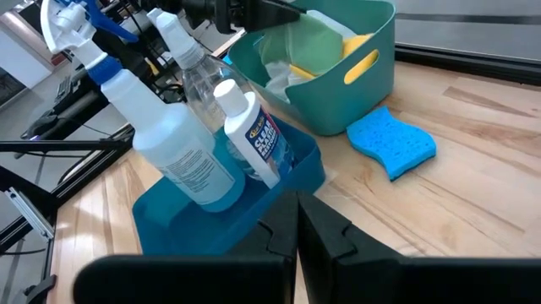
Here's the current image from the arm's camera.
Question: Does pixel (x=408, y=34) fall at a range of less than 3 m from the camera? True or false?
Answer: True.

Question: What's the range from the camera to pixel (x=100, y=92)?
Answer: 1.040 m or so.

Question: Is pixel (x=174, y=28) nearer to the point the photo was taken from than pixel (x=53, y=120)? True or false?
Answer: True.

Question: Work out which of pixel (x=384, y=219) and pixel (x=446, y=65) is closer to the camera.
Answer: Pixel (x=384, y=219), it seems.

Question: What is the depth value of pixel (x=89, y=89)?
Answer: Around 1.062 m.

